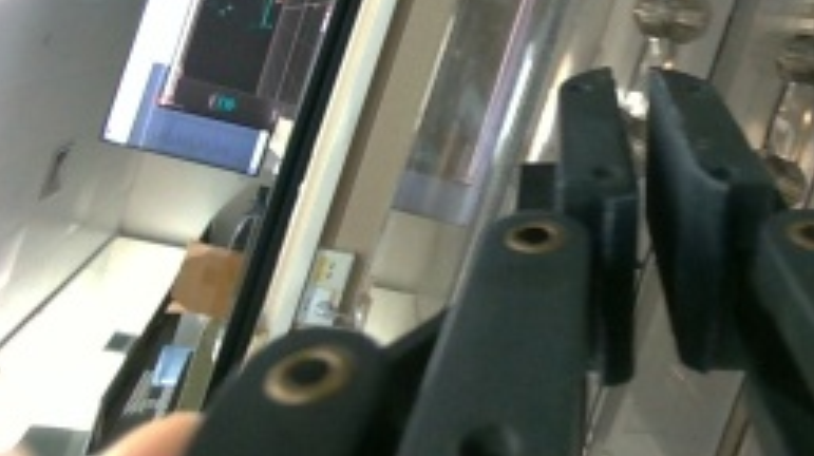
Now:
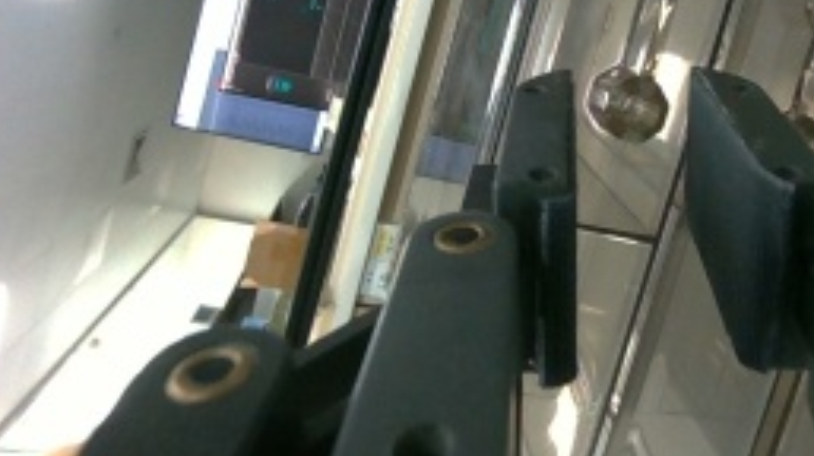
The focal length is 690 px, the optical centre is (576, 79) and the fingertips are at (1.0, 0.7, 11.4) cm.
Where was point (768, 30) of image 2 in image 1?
[743, 78]
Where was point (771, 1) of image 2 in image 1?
[747, 54]
